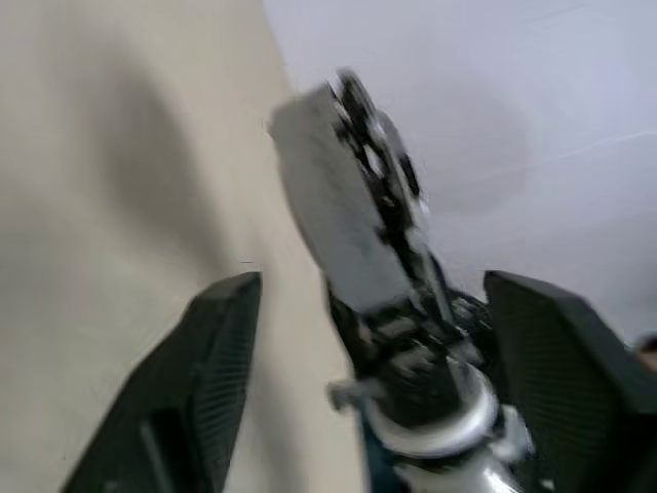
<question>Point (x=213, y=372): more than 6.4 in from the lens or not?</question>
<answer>No</answer>
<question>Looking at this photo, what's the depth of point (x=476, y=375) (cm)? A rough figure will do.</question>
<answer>About 19 cm from the camera.</answer>
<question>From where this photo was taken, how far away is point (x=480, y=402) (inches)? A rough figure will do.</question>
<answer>Somewhere near 7 in.</answer>
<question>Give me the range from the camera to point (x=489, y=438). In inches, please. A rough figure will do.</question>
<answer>Maybe 8 in.</answer>
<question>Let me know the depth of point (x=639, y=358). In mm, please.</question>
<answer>That's 63 mm.</answer>
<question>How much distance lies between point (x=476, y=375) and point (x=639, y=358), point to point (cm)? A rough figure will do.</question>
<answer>It comes to 13 cm.</answer>
